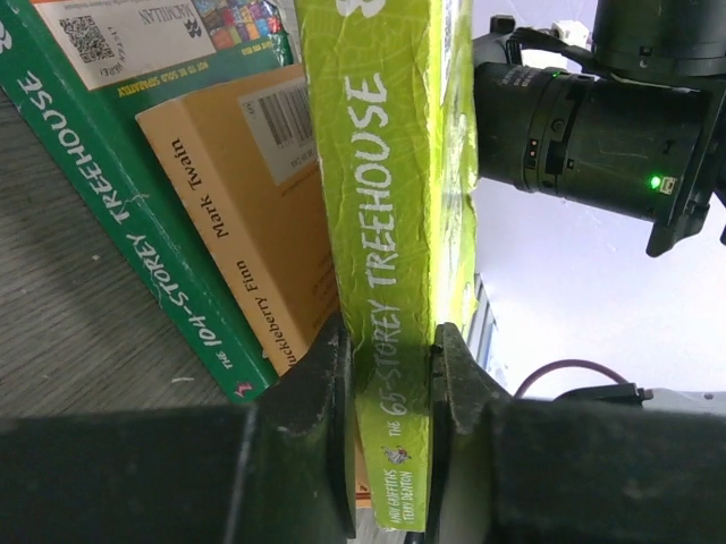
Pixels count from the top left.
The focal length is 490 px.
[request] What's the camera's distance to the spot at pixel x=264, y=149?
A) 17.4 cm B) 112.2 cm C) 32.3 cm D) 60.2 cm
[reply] A) 17.4 cm
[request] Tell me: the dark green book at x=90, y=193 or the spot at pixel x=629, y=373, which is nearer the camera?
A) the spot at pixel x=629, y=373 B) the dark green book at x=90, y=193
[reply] B) the dark green book at x=90, y=193
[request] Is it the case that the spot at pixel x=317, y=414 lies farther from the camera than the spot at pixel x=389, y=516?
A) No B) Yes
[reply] A) No
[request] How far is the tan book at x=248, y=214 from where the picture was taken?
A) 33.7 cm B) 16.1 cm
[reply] B) 16.1 cm
